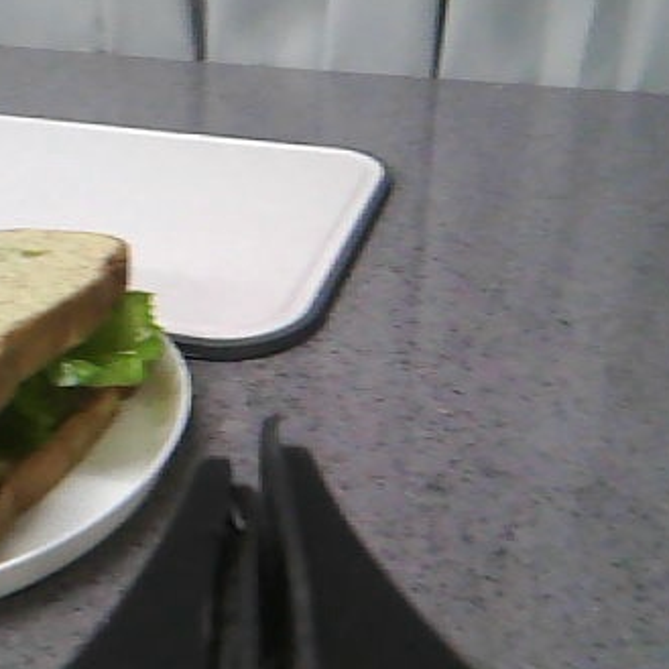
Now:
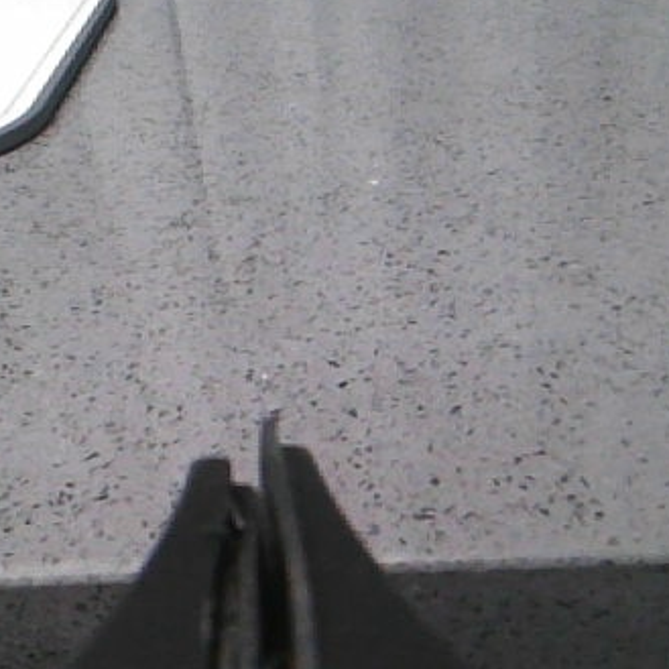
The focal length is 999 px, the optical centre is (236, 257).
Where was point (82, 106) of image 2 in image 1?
[352, 311]
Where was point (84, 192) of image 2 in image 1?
[350, 422]
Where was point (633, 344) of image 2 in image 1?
out of view
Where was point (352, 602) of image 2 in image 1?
on the gripper
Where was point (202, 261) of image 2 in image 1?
[457, 545]
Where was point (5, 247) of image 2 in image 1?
hidden
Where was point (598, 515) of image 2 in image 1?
out of view
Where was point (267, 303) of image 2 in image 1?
[518, 620]
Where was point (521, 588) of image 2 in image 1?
out of view
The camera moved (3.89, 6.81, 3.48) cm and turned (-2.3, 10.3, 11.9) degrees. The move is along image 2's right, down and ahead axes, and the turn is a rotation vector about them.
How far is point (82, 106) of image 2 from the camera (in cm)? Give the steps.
Match in image 1: (352, 311)
Lens distortion: small
Corrected for the turn = (352, 311) rotated by (2.3, -10.3, -11.9) degrees = (177, 264)
Parallax in y = 264 − 106 = 158 px
Pixels from centre = 264 − 257 = 7 px
Depth = (focal length × move down − pixels from centre × move ahead) / parallax = (999 × 6.81 − 7 × 3.48) / 158 = (6803.19 − 24.36) / 158 = 6778.83 / 158 = 42.9 cm
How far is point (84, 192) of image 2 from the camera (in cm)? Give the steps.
Match in image 1: (350, 422)
Lens distortion: small
Corrected for the turn = (350, 422) rotated by (2.3, -10.3, -11.9) degrees = (198, 372)
Parallax in y = 372 − 192 = 180 px
Pixels from centre = 372 − 257 = 115 px
Depth = (focal length × move down − pixels from centre × move ahead) / parallax = (999 × 6.81 − 115 × 3.48) / 180 = (6803.19 − 400.2) / 180 = 6402.99 / 180 = 35.6 cm
